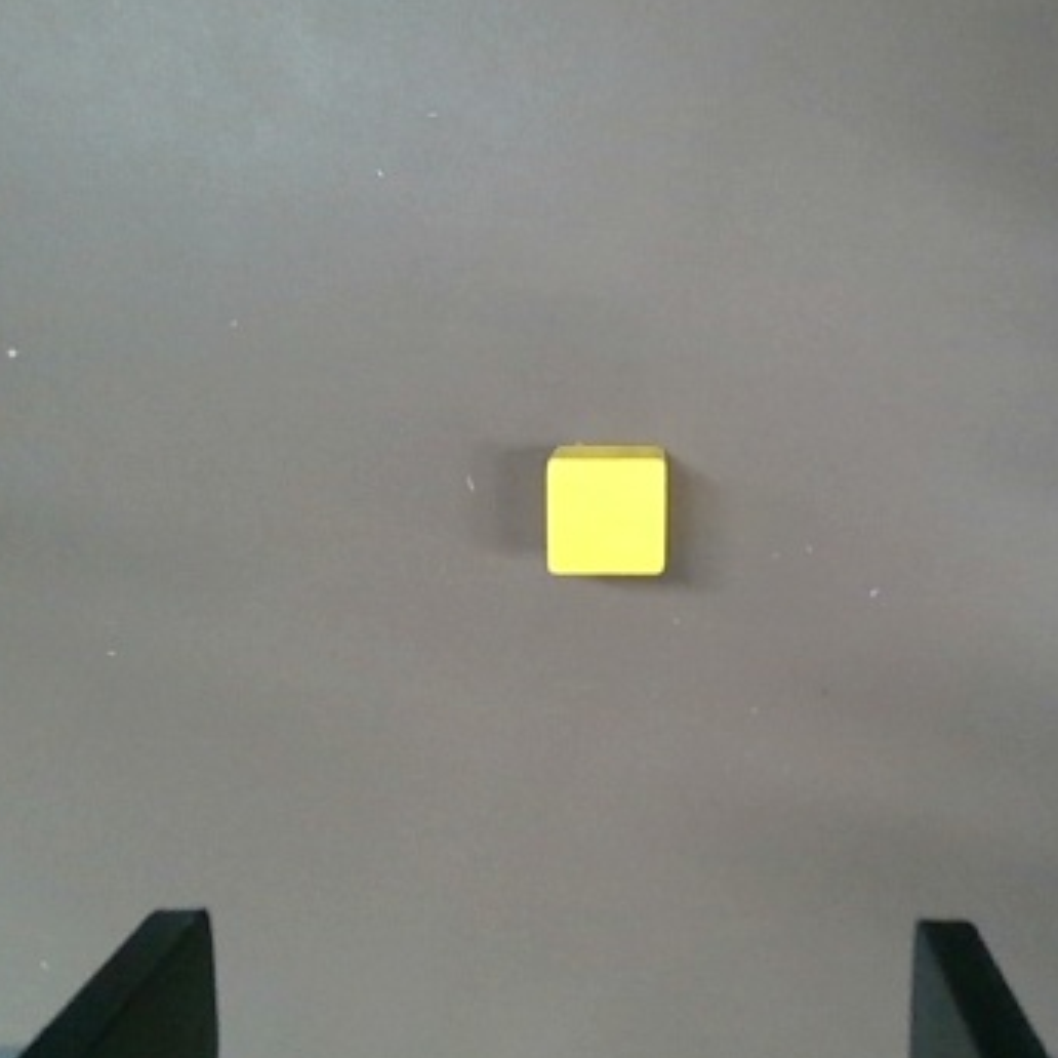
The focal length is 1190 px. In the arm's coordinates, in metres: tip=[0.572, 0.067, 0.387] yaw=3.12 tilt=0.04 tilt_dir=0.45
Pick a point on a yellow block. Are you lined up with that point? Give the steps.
Yellow block: pixel (607, 515)
Going straight down, the gripper lands at: (652, 546)
Offset right in the image ≈ -0.018 m
Offset up in the image ≈ 0.014 m
Image right, in the arm's axes = (cos(yaw), sin(yaw)) = (cos(3.12), sin(3.12)) = (-1.000, 0.022)
Image up, in the arm's axes = (-sin(yaw), cos(yaw)) = (-0.022, -1.000)
Move = offset right × image right + offset up × image up = -0.018 × (-1.000, 0.022) + 0.014 × (-0.022, -1.000) = (0.018, -0.014) m
New position = tip + move = (0.572, 0.067) + (0.018, -0.014) = (0.590, 0.053) m
Length of the move = √(0.018² + (-0.014)²) = 0.023 m
Lined up (within 0.02 m)? 0.023 ≥ 0.02, so no
